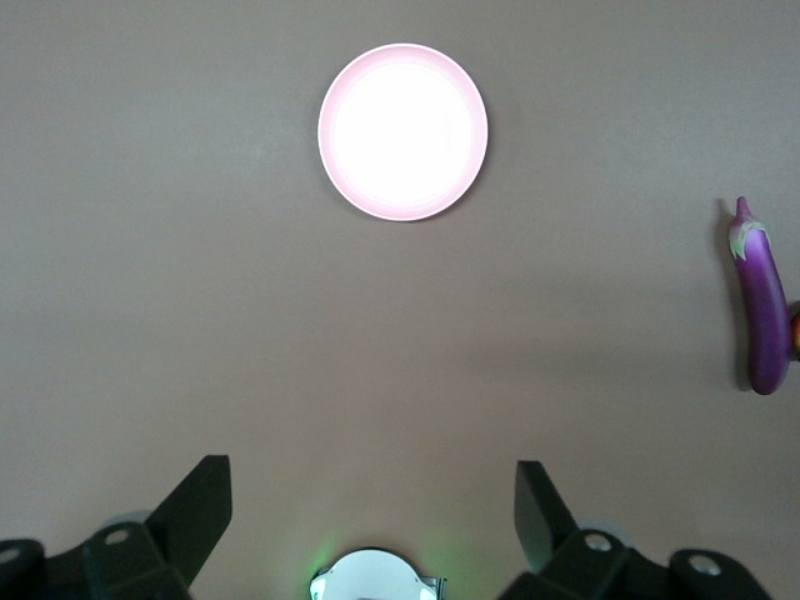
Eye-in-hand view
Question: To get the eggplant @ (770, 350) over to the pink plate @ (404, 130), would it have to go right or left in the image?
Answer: left

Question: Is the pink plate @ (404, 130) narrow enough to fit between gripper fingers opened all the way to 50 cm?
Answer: yes

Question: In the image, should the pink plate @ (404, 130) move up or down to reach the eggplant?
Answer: down

